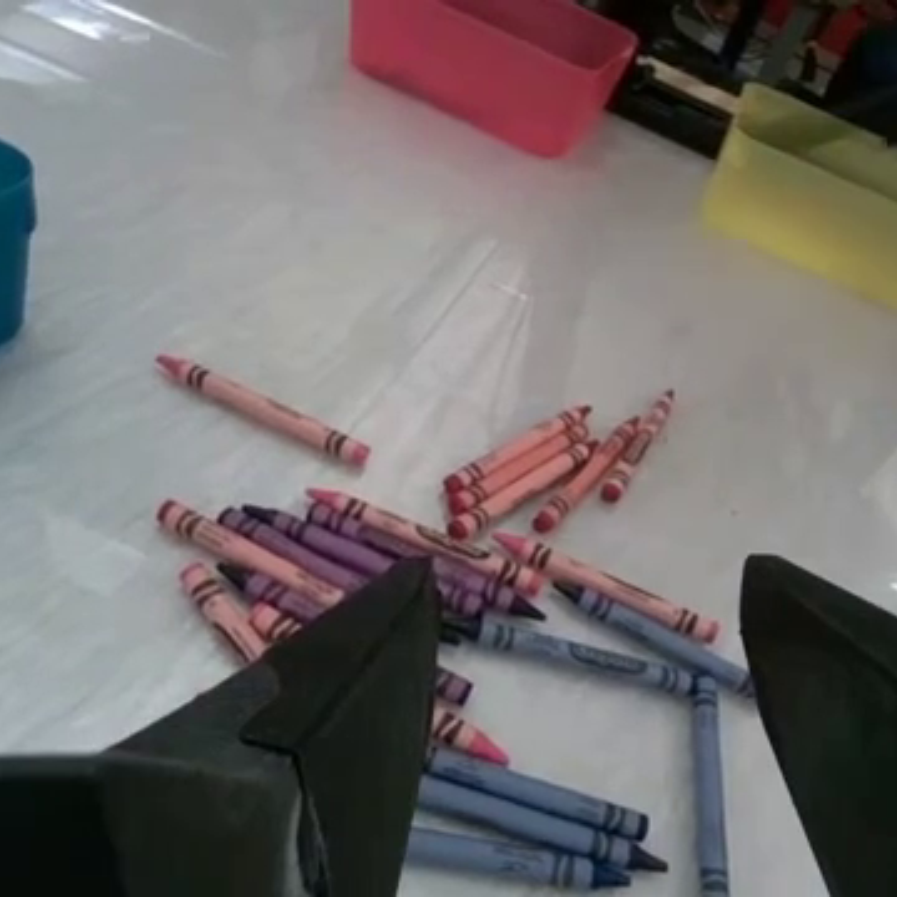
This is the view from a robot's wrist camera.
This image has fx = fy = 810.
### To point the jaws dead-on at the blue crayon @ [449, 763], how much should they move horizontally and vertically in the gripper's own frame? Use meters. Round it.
0.03 left; 0.11 down

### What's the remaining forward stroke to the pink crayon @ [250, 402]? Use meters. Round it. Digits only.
0.21

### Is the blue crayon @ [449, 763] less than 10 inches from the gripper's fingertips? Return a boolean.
True

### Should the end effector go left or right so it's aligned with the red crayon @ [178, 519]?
left

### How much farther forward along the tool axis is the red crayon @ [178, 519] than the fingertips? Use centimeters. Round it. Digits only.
15

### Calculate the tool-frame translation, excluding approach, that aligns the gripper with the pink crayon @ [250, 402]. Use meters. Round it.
0.12 left; 0.03 down

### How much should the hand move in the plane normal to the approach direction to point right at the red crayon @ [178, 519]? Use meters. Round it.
0.12 left; 0.06 down

